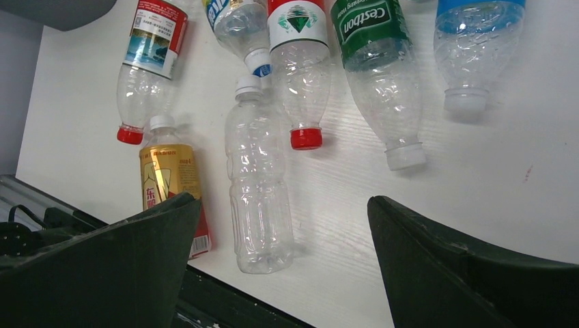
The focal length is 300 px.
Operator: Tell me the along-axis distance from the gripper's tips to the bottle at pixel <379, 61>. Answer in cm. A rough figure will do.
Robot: 15 cm
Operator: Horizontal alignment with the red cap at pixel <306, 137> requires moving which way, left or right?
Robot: right
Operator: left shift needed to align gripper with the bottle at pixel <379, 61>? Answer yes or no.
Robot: no
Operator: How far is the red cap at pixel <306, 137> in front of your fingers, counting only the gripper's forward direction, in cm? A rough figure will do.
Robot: 13 cm
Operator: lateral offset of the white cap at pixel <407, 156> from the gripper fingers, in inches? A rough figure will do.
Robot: right by 4 in
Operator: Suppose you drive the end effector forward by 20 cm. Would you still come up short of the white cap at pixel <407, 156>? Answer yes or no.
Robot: no
